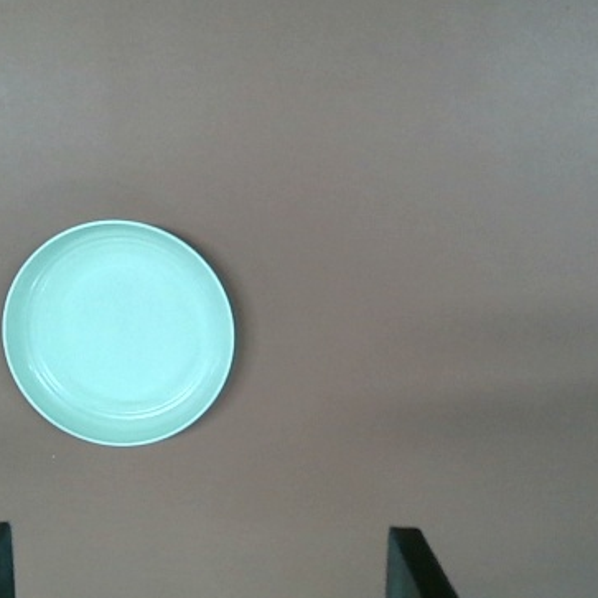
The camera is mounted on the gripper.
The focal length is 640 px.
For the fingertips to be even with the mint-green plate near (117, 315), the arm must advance 0.40 m.
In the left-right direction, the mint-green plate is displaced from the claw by 0.10 m to the left.
